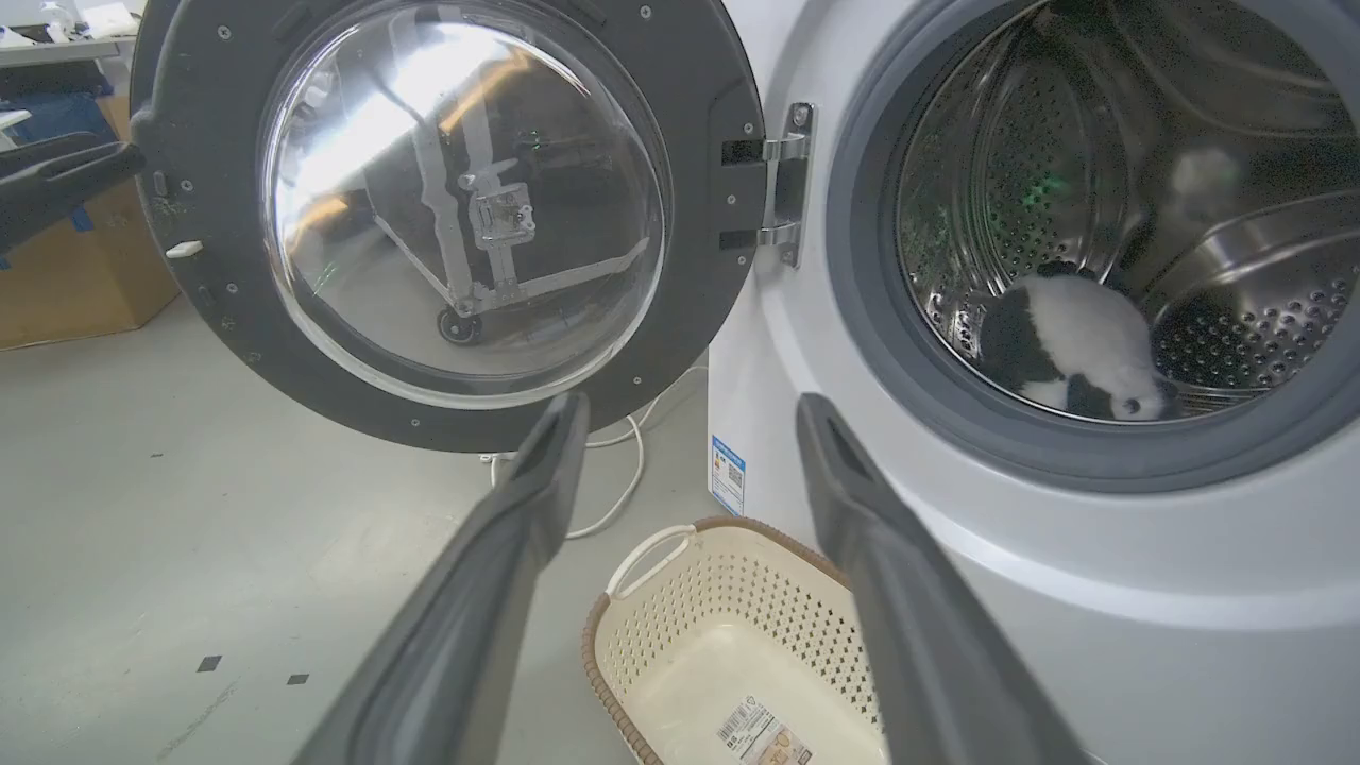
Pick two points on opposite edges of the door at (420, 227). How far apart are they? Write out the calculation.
Real size: about 46.1 cm
Endpoints: (151, 227), (761, 227)
Size in the image = 761 - 151 = 610 px
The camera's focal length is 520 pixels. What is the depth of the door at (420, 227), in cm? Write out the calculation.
Depth = focal length * real size / size in the image = 520 * 46.1 / 610 = 39.3 cm
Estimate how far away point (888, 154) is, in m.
0.408
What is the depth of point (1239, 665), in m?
0.275
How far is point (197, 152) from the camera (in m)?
0.334
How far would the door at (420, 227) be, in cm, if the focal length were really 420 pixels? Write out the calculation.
Depth = focal length * real size / size in the image = 420 * 46.1 / 610 = 31.7 cm
